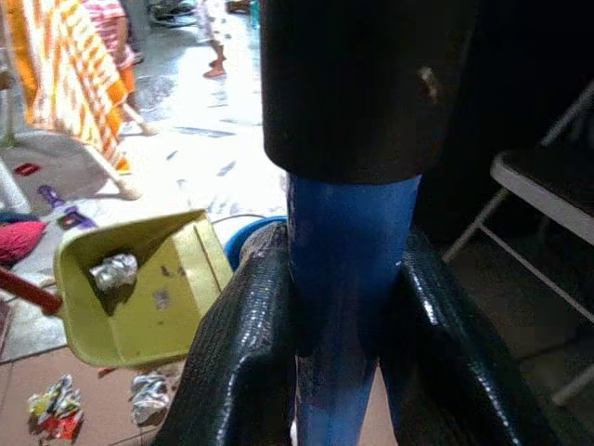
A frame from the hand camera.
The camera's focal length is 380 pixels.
**Question:** Depth order question: does pixel (23,88) come after pixel (248,287) going away from the camera?
**Answer:** Yep.

**Question:** What distance separates pixel (328,299) from the camera, in millimetres?
**Answer:** 69 mm.

**Question:** What is the distance between the camera and pixel (2,187), in millimetres?
**Answer:** 1229 mm.

**Question:** How far is pixel (248,287) from pixel (328,299), in millimetres?
**Answer:** 15 mm.

**Question:** Please report the distance between the lens and pixel (381,274). Answer in millimetres.
**Answer:** 65 mm.

